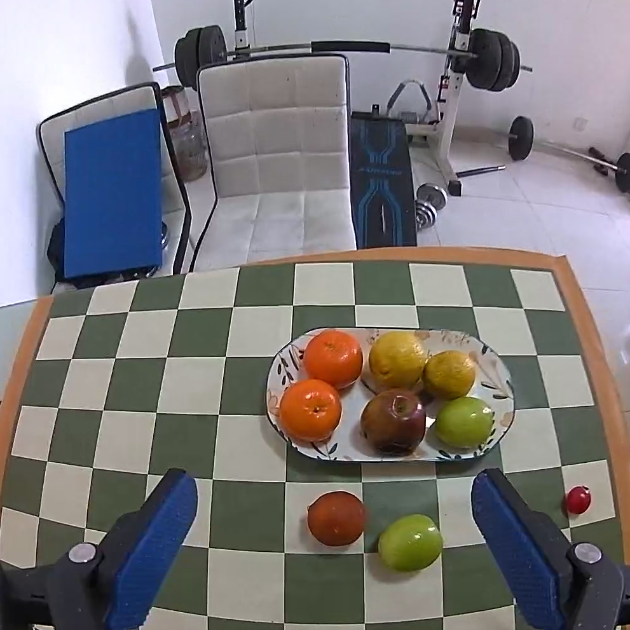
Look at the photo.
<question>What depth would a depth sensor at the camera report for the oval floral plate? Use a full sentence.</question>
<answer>Looking through the camera, the oval floral plate is about 43.5 centimeters away.</answer>
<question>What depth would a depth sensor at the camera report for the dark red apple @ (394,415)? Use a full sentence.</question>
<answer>Looking through the camera, the dark red apple @ (394,415) is about 36.9 centimeters away.</answer>
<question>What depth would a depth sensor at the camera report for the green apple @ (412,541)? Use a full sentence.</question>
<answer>Looking through the camera, the green apple @ (412,541) is about 32.4 centimeters away.</answer>
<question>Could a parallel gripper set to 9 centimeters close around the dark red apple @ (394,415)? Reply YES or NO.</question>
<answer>YES</answer>
